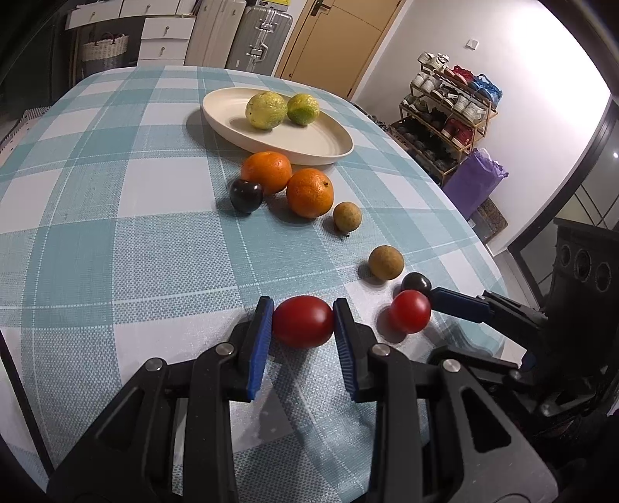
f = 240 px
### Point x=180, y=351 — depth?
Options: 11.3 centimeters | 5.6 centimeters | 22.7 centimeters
11.3 centimeters

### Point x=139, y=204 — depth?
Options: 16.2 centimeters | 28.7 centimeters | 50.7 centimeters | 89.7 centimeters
16.2 centimeters

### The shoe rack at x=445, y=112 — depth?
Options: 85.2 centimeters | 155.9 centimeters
155.9 centimeters

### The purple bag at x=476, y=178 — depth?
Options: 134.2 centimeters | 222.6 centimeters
134.2 centimeters

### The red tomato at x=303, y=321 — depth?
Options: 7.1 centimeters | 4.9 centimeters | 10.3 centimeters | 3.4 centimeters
10.3 centimeters

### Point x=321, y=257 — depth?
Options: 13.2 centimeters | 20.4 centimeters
20.4 centimeters

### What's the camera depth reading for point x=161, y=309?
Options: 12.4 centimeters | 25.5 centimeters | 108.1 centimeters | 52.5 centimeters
12.4 centimeters

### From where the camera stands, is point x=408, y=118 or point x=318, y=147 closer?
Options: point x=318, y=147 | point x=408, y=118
point x=318, y=147

